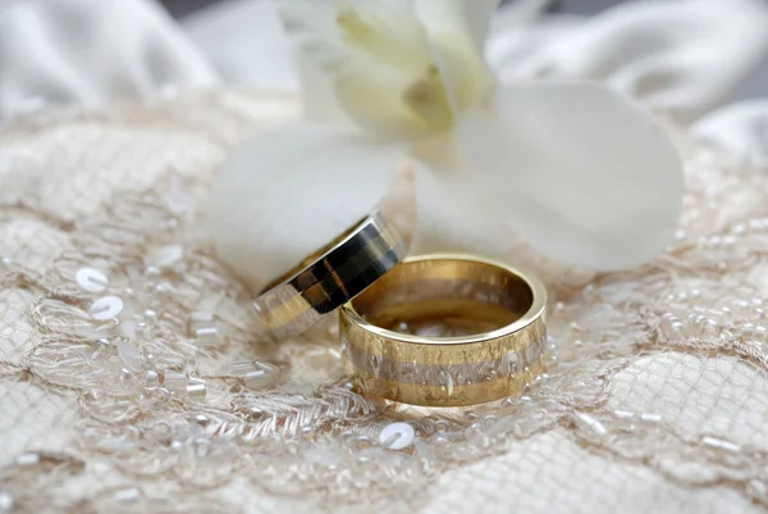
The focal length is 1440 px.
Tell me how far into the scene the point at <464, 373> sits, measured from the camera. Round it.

16 cm

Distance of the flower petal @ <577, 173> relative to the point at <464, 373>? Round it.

3 cm

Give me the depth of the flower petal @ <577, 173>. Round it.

17 cm

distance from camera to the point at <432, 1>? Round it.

17 cm

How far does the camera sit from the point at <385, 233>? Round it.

16 cm

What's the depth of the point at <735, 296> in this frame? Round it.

17 cm

